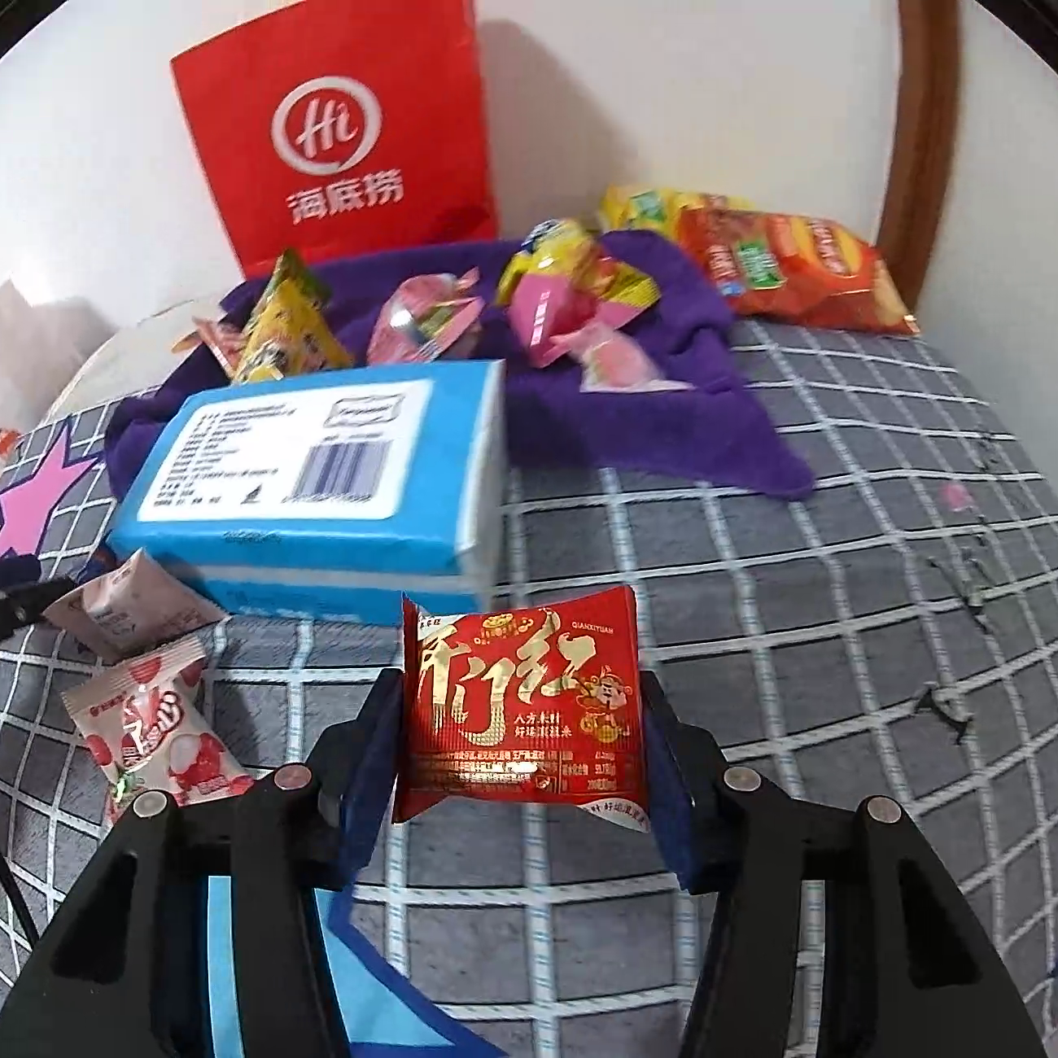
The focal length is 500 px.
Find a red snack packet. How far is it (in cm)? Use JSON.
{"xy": [518, 703], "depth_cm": 9.8}
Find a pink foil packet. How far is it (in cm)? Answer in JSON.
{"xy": [134, 608], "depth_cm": 15.4}
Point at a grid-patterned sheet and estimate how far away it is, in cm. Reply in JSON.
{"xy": [794, 630], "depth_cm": 16.8}
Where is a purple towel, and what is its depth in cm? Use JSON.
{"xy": [713, 431], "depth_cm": 20.0}
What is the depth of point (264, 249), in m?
0.329
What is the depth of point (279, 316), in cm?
23.0
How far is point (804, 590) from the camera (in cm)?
17.7
